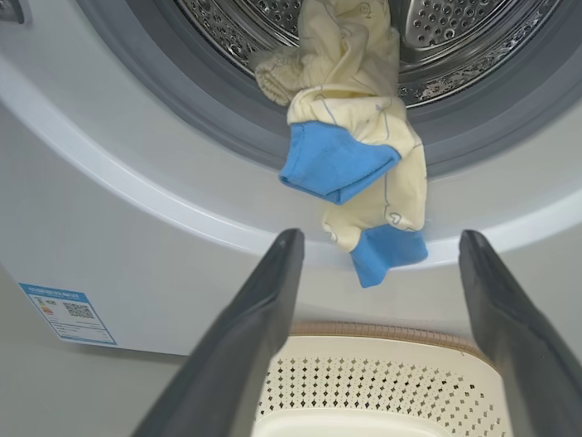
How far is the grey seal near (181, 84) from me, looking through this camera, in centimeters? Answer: 25.4 centimeters
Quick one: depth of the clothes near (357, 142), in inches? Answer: 8.7 inches
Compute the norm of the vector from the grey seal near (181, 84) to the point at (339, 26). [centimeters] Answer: 10.1 centimeters
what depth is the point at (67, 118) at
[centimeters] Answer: 28.5 centimeters
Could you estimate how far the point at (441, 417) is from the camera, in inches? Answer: 17.1 inches
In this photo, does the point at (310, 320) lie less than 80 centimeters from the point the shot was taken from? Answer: yep
